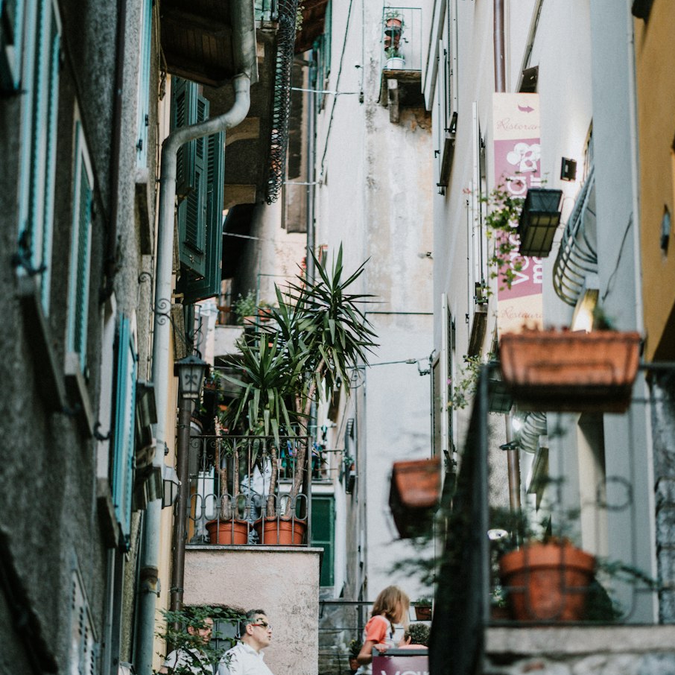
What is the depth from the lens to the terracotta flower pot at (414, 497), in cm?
814.1
